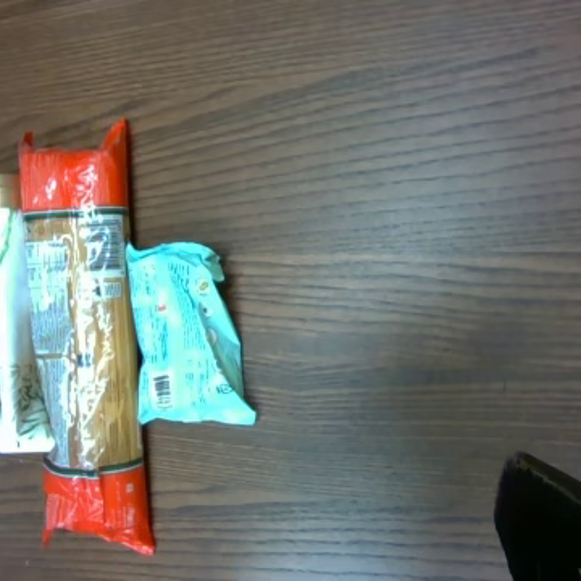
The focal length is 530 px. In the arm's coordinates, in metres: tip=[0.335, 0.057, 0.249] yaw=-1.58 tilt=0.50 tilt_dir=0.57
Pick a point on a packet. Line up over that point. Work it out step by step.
Packet: at (189, 381)
Where the gripper would land: (356, 336)
Offset right in the image ≈ -0.108 m
Offset up in the image ≈ -0.032 m
Image right, in the arm's axes = (cos(yaw), sin(yaw)) = (cos(-1.58), sin(-1.58)) = (-0.009, -1.000)
Image up, in the arm's axes = (-sin(yaw), cos(yaw)) = (1.000, -0.009)
Move = offset right * image right + offset up * image up = -0.108 * (-0.009, -1.000) + (-0.032) * (1.000, -0.009) = (-0.031, 0.108) m
Target = tip + move = (0.335, 0.057) + (-0.031, 0.108) = (0.304, 0.165) m
Distance to move = sqrt((-0.031)^2 + 0.108^2) = 0.112 m
Already lined up (within 0.02 m)? 0.112 >= 0.02, so no
